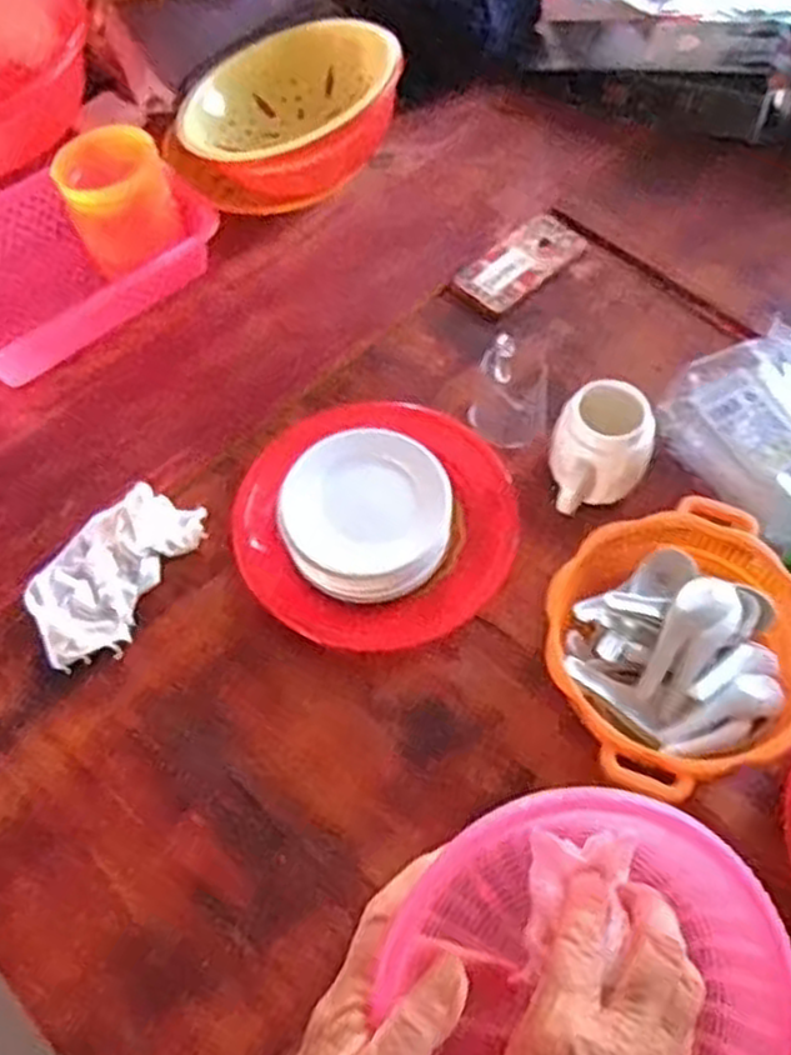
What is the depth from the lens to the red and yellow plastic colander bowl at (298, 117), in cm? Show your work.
Edge pixels: (173, 118), (394, 118)
Actual span across the view: about 25.6 cm
Span in pixels = 394 - 173 = 221 px
Focal length: about 930 px
Distance = focal length * actual span / span in pixels = 930 * 25.6 / 221 = 107.7 cm
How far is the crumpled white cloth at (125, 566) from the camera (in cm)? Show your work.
Edge pixels: (167, 496), (48, 663)
Actual span across the view: about 18.9 cm
Span in pixels = sqrt((167 - 48)^2 + (663 - 496)^2) = 205 px
Distance = focal length * actual span / span in pixels = 930 * 18.9 / 205 = 85.7 cm
